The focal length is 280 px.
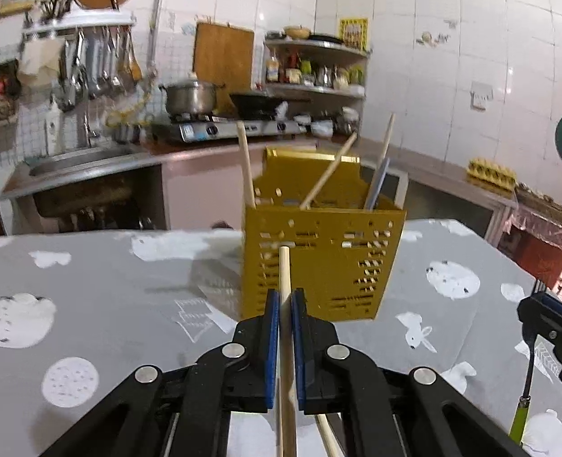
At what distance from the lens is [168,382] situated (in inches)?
2.52

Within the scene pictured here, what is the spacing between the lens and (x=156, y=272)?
0.329m

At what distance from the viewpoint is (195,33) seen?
4.242 ft

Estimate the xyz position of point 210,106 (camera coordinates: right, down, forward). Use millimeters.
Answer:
(-330, -569, 1192)

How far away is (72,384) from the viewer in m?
0.167

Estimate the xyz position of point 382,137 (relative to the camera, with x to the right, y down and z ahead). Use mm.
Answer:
(727, -652, 1844)

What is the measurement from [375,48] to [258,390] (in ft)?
7.179

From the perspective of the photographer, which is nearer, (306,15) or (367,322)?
(367,322)

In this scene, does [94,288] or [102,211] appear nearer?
[94,288]

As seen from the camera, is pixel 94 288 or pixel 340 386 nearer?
pixel 340 386

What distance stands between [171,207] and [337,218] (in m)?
0.967

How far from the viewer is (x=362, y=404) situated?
0.173 feet

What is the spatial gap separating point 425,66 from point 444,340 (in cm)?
185.6

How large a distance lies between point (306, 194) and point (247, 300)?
130 mm

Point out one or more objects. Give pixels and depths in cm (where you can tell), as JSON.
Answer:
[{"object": "wooden chopstick", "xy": [285, 271]}, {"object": "yellow slotted holder", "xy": [325, 262], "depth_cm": 25.7}, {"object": "grey table", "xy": [113, 285], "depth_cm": 29.5}]

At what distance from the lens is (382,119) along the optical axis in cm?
180.4

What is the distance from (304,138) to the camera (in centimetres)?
151.4

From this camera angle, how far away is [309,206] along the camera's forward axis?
0.310m
